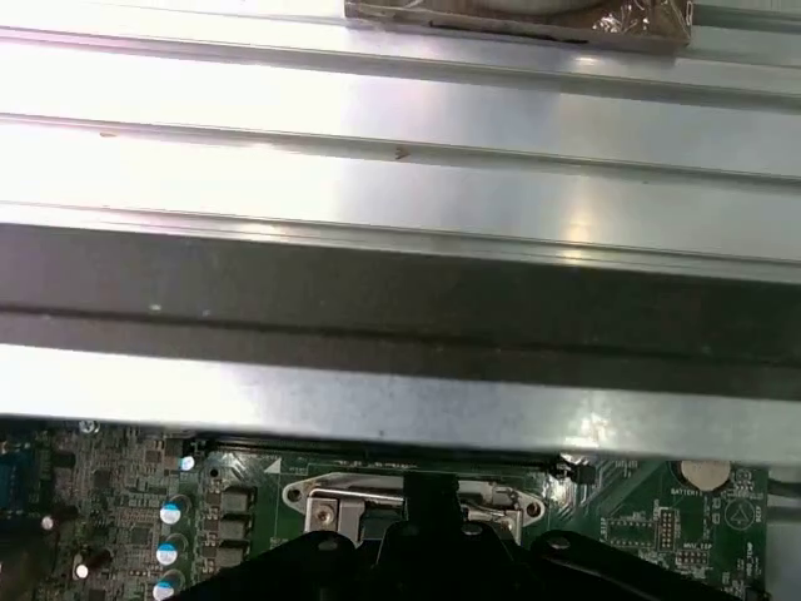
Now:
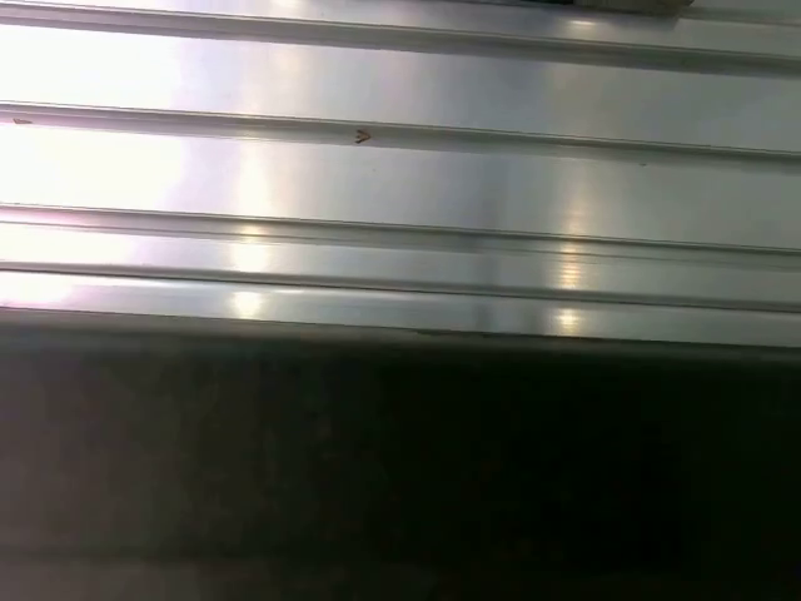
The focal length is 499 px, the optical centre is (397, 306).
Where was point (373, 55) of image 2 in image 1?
[411, 84]
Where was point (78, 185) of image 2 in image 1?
[155, 190]
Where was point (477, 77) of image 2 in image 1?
[500, 104]
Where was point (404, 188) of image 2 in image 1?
[436, 199]
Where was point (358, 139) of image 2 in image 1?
[397, 156]
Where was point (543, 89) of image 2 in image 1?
[558, 116]
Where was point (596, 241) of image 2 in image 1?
[601, 248]
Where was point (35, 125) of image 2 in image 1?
[118, 138]
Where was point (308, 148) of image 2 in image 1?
[354, 162]
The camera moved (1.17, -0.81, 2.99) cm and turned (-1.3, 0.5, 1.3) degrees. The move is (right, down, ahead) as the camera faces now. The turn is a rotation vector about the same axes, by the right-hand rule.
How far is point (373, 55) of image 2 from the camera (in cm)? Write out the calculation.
In image 1: (411, 84)
Lens distortion: small
Without the rotation = (411, 84) rotated by (1.3, -0.5, -1.3) degrees = (402, 70)
Disparity in x = 402 - 373 = 29 px
Pixels from centre = 402 - 397 = 5 px
Depth = (focal length × move right - pixels from centre × move ahead) / disparity = (499 × 1.17 - 5 × 2.99) / 29 = (583.83 - 14.95) / 29 = 568.88 / 29 = 19.6 cm
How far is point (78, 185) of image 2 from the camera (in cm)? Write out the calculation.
In image 1: (155, 190)
Lens distortion: small
Without the rotation = (155, 190) rotated by (1.3, -0.5, -1.3) degrees = (146, 183)
Disparity in x = 146 - 78 = 68 px
Pixels from centre = 146 - 397 = -251 px
Depth = (focal length × move right - pixels from centre × move ahead) / disparity = (499 × 1.17 - (-251) × 2.99) / 68 = (583.83 - (-750.49)) / 68 = 1334.32 / 68 = 19.6 cm
